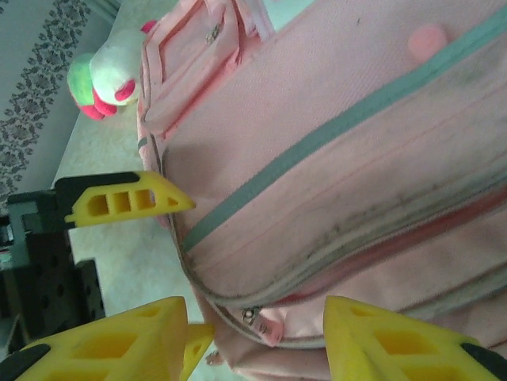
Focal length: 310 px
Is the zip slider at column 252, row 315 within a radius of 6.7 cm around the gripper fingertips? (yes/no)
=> No.
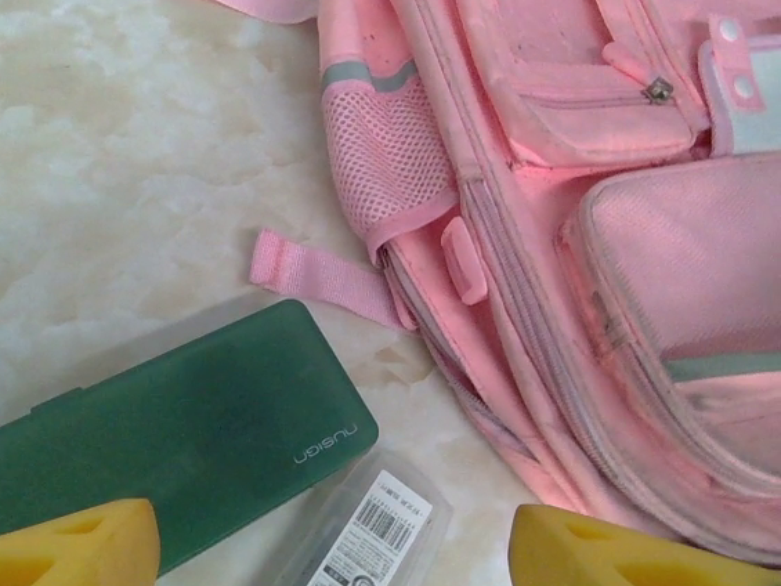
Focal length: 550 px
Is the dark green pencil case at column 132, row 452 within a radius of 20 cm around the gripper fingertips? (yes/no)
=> Yes.
